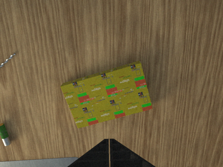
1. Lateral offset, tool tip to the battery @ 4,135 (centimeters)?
22.6 cm to the left
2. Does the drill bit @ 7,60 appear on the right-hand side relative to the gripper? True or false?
False
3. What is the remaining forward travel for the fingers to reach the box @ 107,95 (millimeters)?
Roughly 169 mm
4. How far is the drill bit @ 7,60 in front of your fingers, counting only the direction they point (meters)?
Roughly 0.191 m
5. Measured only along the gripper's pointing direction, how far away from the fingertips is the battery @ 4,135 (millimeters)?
Roughly 195 mm
